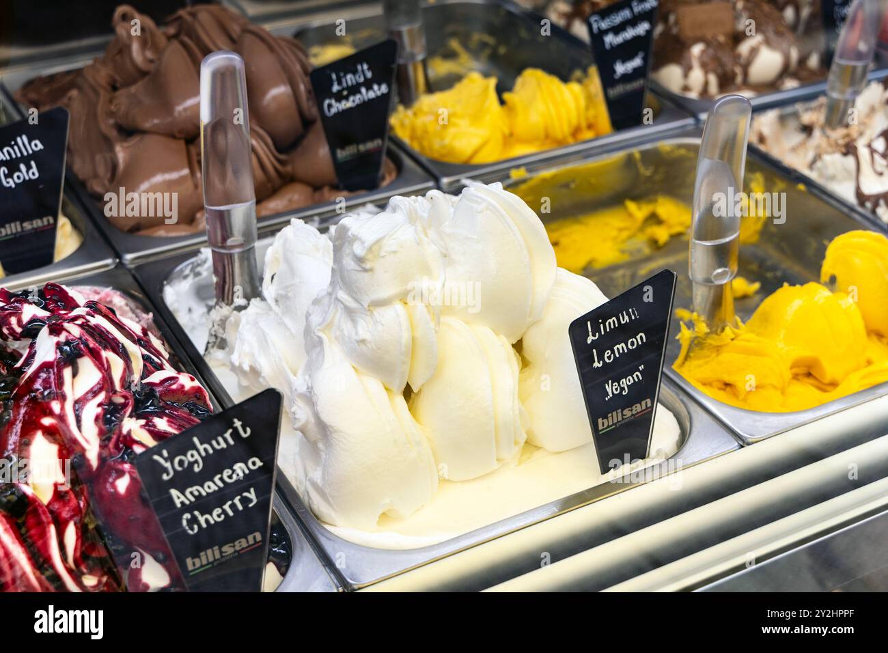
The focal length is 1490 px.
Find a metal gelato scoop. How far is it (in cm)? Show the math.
Location: (227, 181)
Edges: (219, 344), (222, 50)
Size in the image = sqrt((222 - 219)**2 + (344 - 50)**2) = 294 px
Physical size ~ 18.7 cm
Depth = focal length * physical size / size in the image = 1490 * 18.7 / 294 = 94.8 cm
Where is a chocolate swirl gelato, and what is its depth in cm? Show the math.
Location: (166, 117)
Edges: (20, 92), (393, 164)
Size in the image = sqrt((393 - 20)**2 + (164 - 92)**2) = 380 px
Physical size ~ 30.8 cm
Depth = focal length * physical size / size in the image = 1490 * 30.8 / 380 = 120.8 cm
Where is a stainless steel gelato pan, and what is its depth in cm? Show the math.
Location: (405, 559)
Edges: (134, 270), (733, 448)
Size in the image = sqrt((733 - 134)**2 + (448 - 270)**2) = 625 px
Physical size ~ 36.6 cm
Depth = focal length * physical size / size in the image = 1490 * 36.6 / 625 = 87.3 cm
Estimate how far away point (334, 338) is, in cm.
84.7
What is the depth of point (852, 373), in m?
1.006
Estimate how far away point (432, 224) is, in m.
0.876
